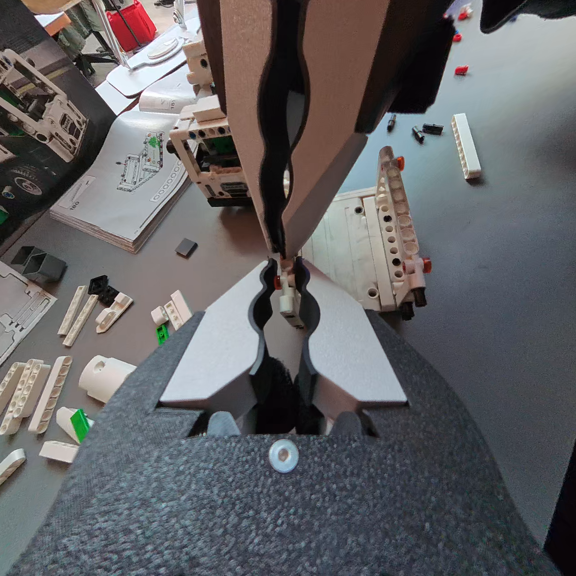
Query: Is the distance from the camera to the grey table @ (499, 280) greater than the distance to the dark box @ (31, 108)? Return a boolean.
Result: False
Query: Based on this photo, what's the distance between the instruction booklet @ (124, 174) and the partly built white truck cab @ (214, 162)? No need to be exact.
Result: 180 millimeters
Query: How far away does the spot at (478, 503) sit from the point where this was shot? No need to be exact.
Result: 46 millimeters
Query: The spot at (308, 250) is how far from the camera? No need to be exact.
Result: 174 millimeters
